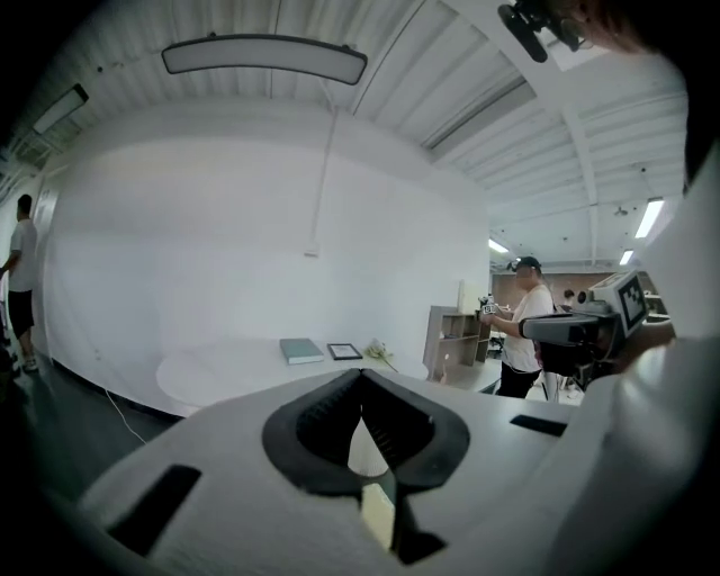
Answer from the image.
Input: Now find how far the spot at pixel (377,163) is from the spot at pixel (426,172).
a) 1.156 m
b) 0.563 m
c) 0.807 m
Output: b
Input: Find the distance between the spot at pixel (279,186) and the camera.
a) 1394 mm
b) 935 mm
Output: b
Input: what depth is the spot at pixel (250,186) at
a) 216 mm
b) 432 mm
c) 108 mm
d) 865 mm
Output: d
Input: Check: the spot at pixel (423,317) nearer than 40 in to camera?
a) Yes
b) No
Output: b
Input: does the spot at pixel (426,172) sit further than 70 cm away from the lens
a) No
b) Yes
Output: b
